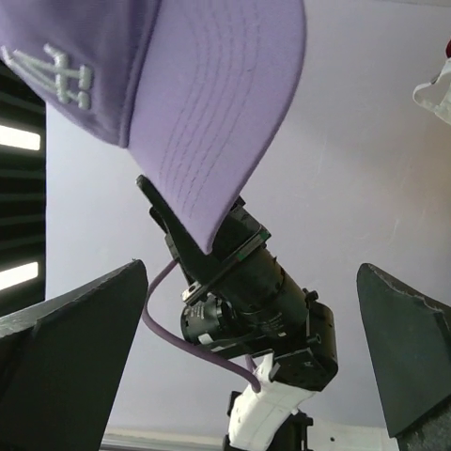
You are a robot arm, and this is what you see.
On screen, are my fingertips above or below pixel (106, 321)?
above

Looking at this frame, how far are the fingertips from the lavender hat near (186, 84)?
3.1 inches

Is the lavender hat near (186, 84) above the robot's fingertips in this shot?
yes

